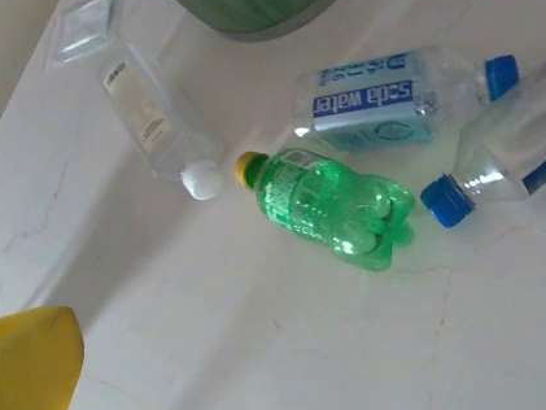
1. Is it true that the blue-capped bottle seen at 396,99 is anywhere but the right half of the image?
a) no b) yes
a)
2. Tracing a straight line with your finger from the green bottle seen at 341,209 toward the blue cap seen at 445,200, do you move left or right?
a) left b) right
b)
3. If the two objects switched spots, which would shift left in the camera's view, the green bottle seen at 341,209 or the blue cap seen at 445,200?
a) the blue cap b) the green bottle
a)
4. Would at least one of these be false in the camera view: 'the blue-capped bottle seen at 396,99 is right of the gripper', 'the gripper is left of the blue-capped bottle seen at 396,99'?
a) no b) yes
a)
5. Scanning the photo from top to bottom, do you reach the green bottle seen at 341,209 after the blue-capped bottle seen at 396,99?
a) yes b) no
a)
